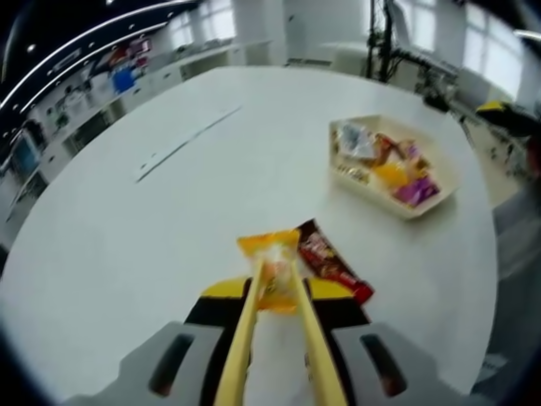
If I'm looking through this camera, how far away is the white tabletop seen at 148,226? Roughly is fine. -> 23 cm, roughly.
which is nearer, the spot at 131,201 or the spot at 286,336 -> The spot at 286,336, by the look of it.
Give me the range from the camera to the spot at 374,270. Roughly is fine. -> I'd estimate 17 cm.
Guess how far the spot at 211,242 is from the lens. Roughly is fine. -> It's roughly 21 cm from the lens.
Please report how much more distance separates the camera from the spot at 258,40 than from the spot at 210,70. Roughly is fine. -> Estimated 222 cm.
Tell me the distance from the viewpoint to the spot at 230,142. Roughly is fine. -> 33 cm.
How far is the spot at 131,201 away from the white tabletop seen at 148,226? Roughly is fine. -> Best guess: 8 cm.
